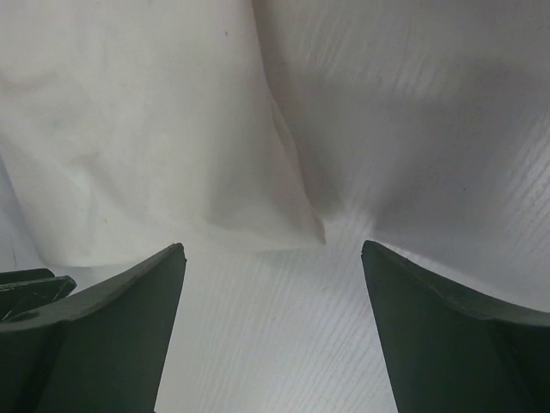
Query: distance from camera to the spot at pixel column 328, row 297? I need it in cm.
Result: 18.2 centimeters.
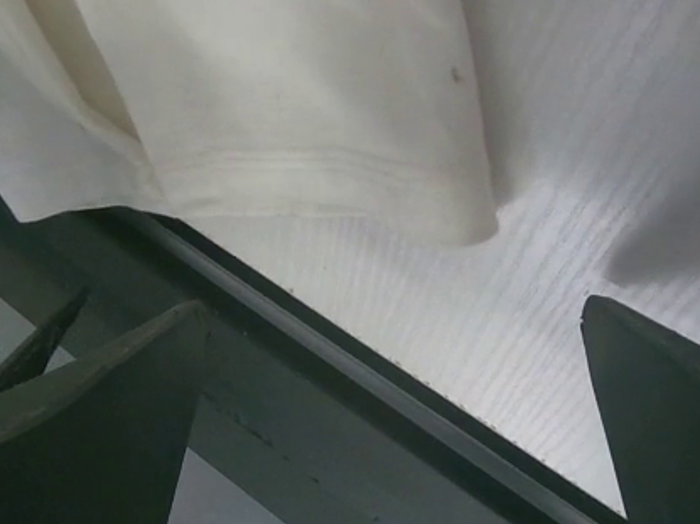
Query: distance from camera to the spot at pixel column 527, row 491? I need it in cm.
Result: 22.0 centimeters.
